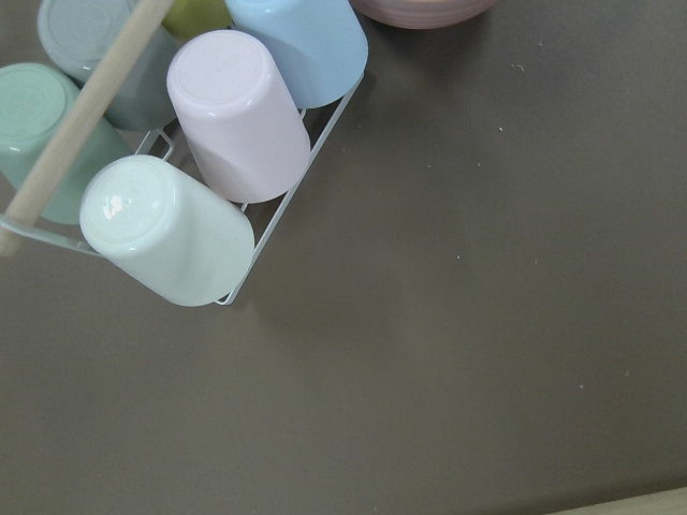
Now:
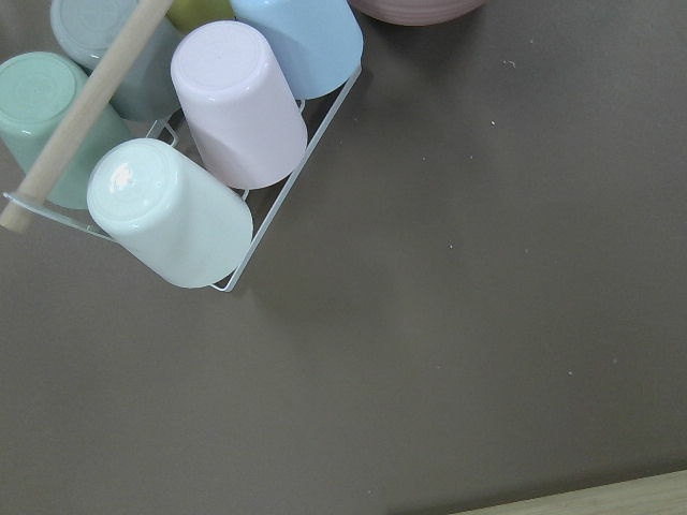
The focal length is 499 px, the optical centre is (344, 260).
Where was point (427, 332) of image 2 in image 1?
[434, 346]
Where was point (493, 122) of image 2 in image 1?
[501, 129]
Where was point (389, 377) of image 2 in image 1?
[395, 393]
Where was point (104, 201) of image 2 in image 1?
[98, 222]
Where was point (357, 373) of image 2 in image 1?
[363, 390]
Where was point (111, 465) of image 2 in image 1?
[109, 485]
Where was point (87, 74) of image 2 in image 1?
[78, 87]
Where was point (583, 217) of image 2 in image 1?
[594, 226]
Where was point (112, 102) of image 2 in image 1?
[105, 115]
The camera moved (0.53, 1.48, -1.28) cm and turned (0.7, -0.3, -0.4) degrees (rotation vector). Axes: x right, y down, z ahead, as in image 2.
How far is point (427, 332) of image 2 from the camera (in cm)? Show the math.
Same point in image 1: (434, 346)
Lens distortion: small
Corrected for the turn = (434, 346) rotated by (-0.7, 0.3, 0.4) degrees = (436, 353)
Parallax in y = 353 - 332 = 21 px
Pixels from centre = 353 - 260 = 93 px
Depth = (focal length * move down - pixels from centre * move ahead) / parallax = (499 * 1.48 - 93 * (-1.28)) / 21 = (738.52 - (-119.04)) / 21 = 857.56 / 21 = 40.8 cm
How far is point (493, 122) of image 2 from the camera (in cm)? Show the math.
Same point in image 1: (501, 129)
Lens distortion: small
Corrected for the turn = (501, 129) rotated by (-0.7, 0.3, 0.4) degrees = (504, 136)
Parallax in y = 136 - 122 = 14 px
Pixels from centre = 136 - 260 = -124 px
Depth = (focal length * move down - pixels from centre * move ahead) / parallax = (499 * 1.48 - (-124) * (-1.28)) / 14 = (738.52 - 158.72) / 14 = 579.8 / 14 = 41.4 cm
